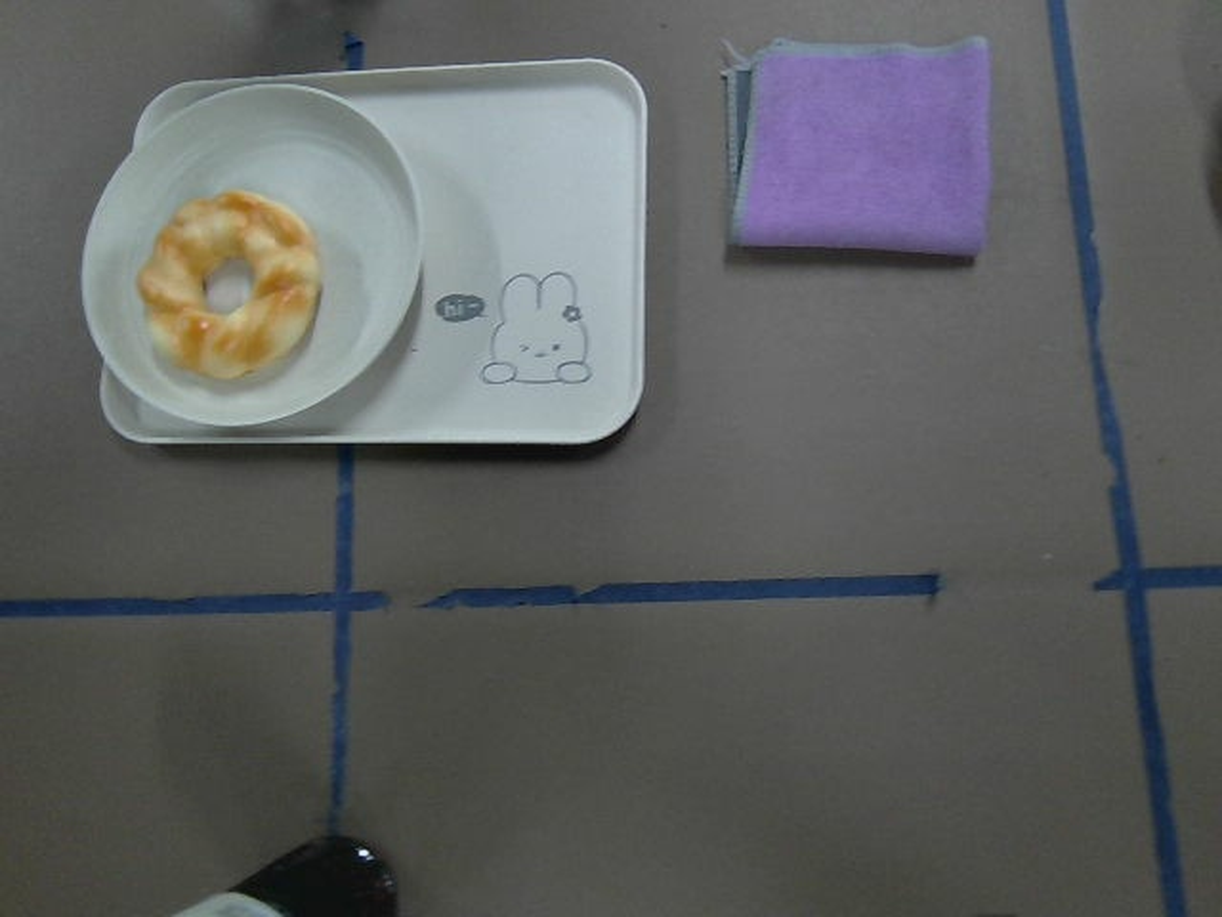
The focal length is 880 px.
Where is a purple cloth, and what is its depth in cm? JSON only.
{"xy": [860, 144], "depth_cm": 46.3}
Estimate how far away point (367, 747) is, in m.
0.45
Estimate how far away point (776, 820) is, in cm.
42.1
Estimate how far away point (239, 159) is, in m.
0.52
